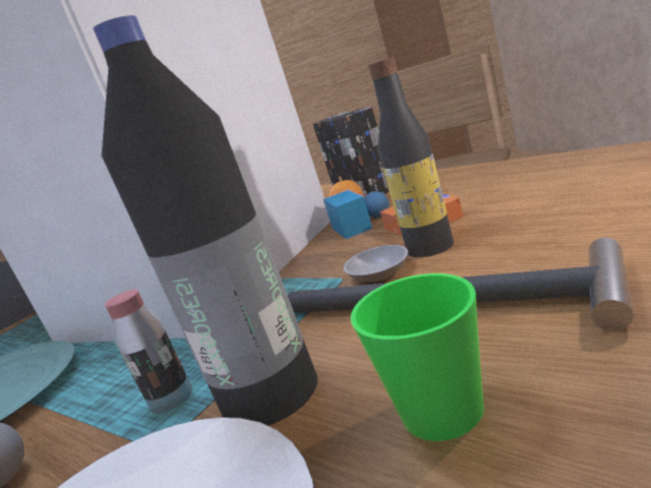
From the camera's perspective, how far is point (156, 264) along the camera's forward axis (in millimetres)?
359

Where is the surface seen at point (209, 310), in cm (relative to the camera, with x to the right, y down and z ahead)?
(-8.4, 4.8, 35.7)

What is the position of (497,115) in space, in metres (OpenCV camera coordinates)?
(0.657, -0.490, 1.884)

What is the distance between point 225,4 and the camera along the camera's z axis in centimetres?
67.7

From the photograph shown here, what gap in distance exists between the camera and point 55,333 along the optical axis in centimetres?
70.9

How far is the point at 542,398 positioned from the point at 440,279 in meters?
0.10

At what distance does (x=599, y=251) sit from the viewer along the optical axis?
0.43 metres

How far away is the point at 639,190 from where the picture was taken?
584 millimetres

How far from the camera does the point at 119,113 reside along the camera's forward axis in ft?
1.07

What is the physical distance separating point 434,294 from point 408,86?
5.890 feet

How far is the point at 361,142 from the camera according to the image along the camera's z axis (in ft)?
2.88

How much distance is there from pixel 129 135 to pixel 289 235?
0.43m

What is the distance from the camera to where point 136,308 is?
0.43m

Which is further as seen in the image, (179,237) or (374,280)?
(374,280)

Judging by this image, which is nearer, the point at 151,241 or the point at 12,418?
the point at 151,241

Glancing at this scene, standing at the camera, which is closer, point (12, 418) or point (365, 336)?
point (365, 336)

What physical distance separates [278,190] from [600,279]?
461 mm

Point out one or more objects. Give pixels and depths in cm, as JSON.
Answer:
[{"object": "bottle", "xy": [409, 168], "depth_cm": 56.1}, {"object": "ball", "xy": [376, 203], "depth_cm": 77.4}, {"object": "cup", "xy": [429, 359], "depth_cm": 28.8}, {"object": "bowl", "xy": [376, 262], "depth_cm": 61.5}]
